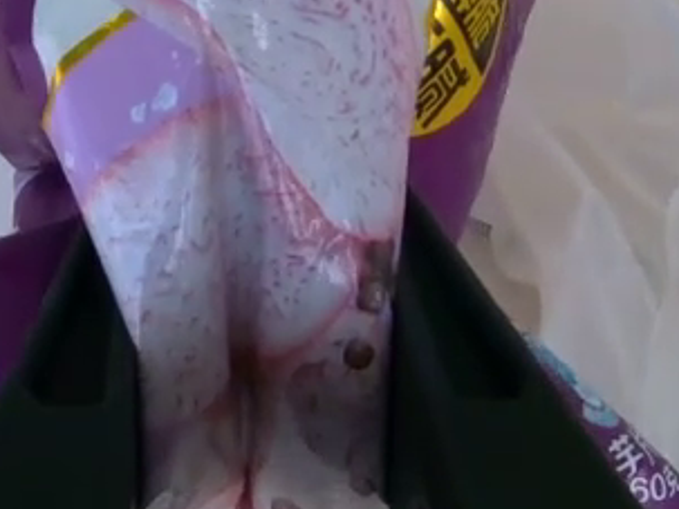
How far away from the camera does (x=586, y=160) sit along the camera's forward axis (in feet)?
0.951

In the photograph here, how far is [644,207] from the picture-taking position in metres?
0.279

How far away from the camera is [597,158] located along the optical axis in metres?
0.290

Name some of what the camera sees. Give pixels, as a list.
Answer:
- snack bag (245, 144)
- shopping bag (648, 191)

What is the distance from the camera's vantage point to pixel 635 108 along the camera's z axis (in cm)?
28.5

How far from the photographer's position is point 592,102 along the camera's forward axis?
0.290 m

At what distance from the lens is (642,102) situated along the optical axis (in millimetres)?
283

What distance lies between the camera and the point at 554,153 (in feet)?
0.924
